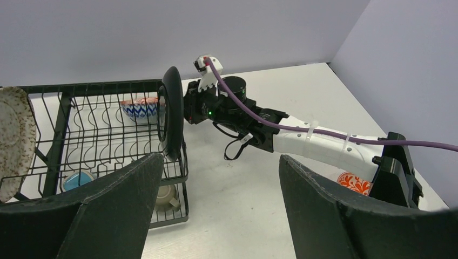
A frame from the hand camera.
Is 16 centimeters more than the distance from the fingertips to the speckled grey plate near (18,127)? No
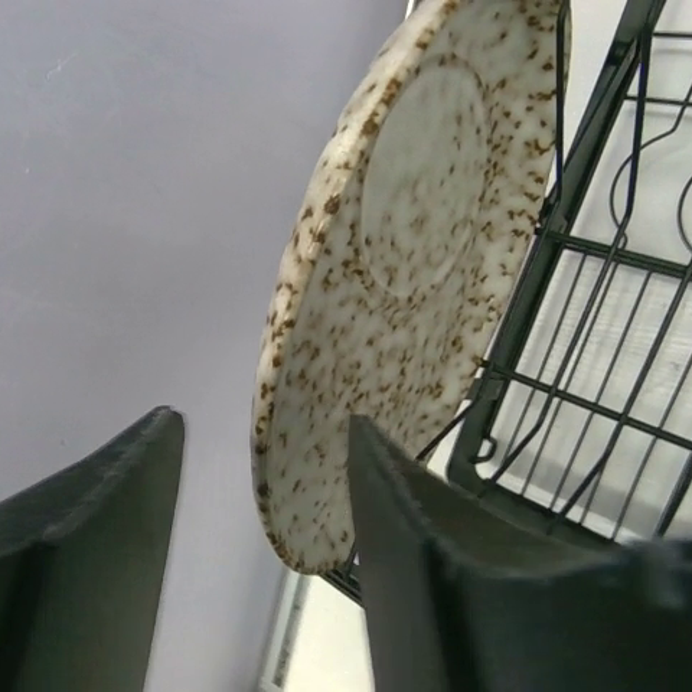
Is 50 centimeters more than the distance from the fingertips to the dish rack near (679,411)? Yes
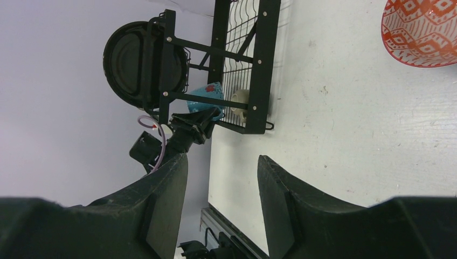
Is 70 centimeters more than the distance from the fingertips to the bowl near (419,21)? Yes
